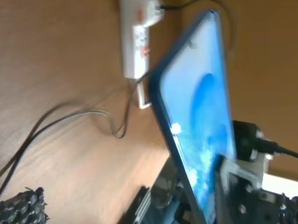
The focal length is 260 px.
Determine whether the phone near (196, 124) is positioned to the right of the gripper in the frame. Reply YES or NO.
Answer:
YES.
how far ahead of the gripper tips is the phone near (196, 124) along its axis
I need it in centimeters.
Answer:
6.5
